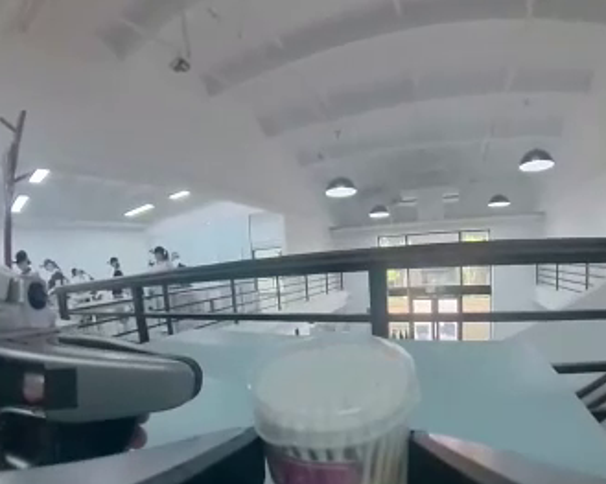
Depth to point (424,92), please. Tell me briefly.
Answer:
Depth: 13.3ft.
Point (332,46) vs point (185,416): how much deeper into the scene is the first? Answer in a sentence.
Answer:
Point (332,46) is farther by 9.5ft.
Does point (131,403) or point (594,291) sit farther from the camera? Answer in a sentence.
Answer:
It would be point (594,291).
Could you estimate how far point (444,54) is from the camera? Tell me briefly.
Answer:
Estimated at 10.6ft.
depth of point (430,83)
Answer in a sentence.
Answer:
The camera is 12.6ft from point (430,83).
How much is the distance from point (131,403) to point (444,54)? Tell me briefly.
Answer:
approx 15.0ft
